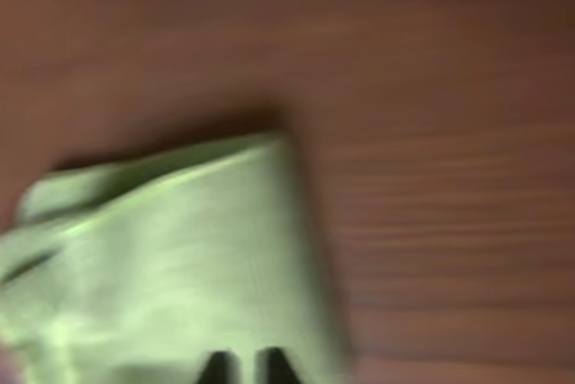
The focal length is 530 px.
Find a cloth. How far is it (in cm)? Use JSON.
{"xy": [165, 280], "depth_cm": 26.7}
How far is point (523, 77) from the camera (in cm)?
23.7
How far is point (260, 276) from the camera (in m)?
0.261
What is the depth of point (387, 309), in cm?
25.5
